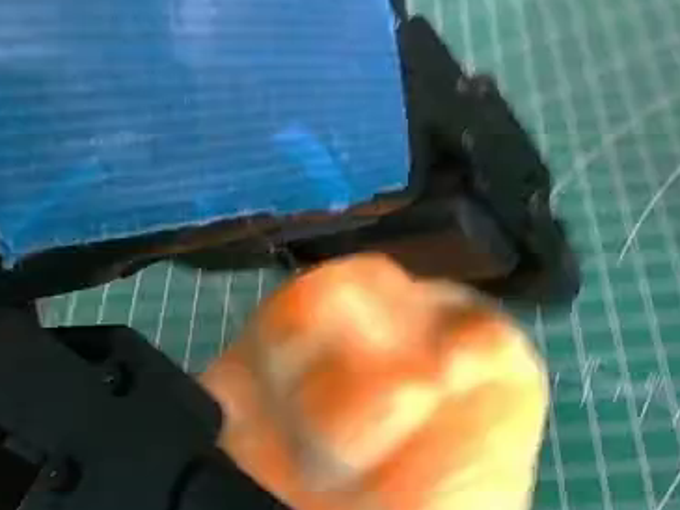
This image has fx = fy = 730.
How far is the spot at 585,40 from where the picture was taken (inches)?
10 inches.
I wonder if the spot at 202,306 is further away from the camera than the spot at 522,17. Return a boolean.
False
What distance is the spot at 652,404 from the camera at (inches)?
7 inches.
What's the as-the-crow-flies distance from the spot at 546,64 to the spot at 190,293 (inches)?
5 inches.
Need depth of the spot at 671,77 from the camera. (in inches)
9 inches.
So how far away from us is the spot at 546,64 in this picture (inches)?
10 inches.
Can you tell how far the spot at 190,293 is from the camera (inches)?
9 inches.
